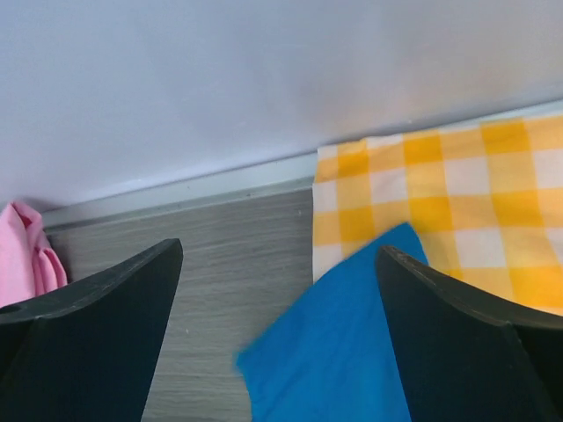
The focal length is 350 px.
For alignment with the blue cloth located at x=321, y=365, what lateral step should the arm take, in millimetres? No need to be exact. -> 30 right
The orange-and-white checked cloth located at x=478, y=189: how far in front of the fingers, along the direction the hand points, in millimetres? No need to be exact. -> 74
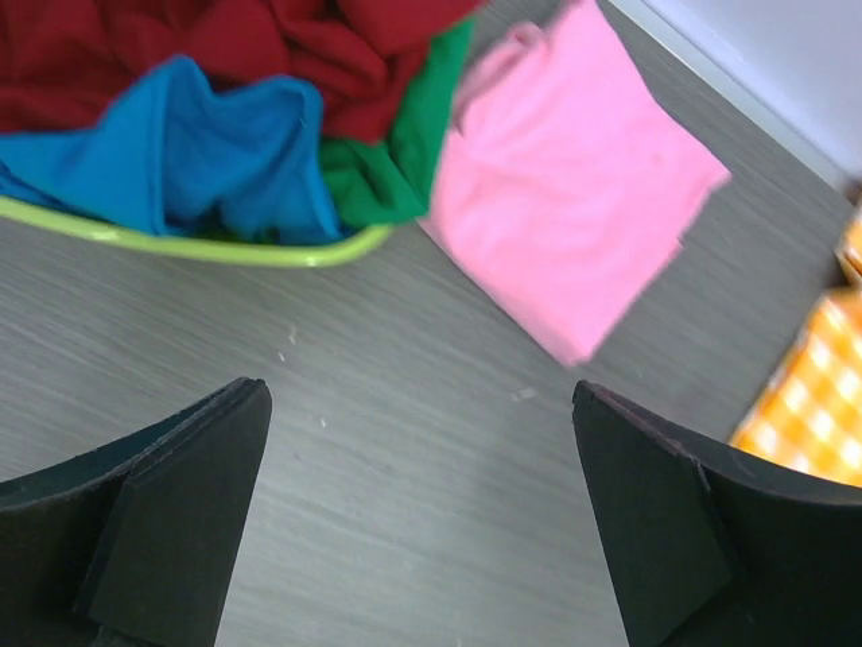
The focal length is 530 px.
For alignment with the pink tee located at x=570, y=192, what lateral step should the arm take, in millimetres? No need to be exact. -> 110 right
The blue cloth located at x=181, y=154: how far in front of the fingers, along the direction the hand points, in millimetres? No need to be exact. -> 148
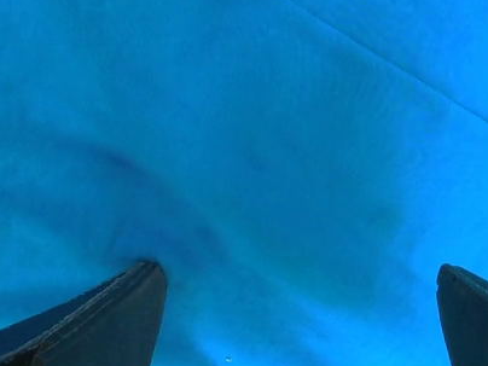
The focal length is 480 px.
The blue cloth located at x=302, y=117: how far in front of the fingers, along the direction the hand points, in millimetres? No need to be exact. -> 40
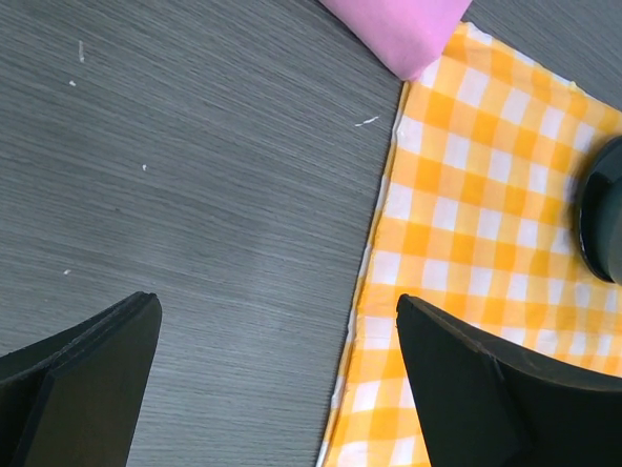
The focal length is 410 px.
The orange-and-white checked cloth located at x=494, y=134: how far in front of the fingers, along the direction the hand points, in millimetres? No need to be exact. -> 214
